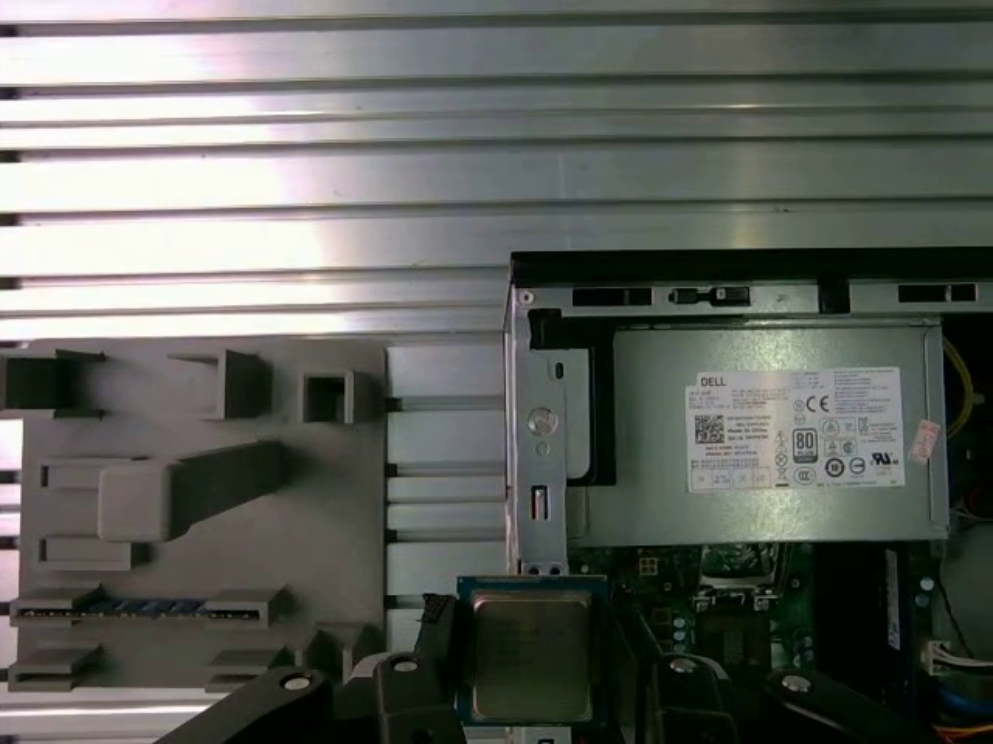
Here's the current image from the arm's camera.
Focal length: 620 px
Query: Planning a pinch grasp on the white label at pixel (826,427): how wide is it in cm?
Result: 4.1 cm
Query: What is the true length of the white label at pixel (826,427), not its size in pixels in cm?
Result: 7.7 cm
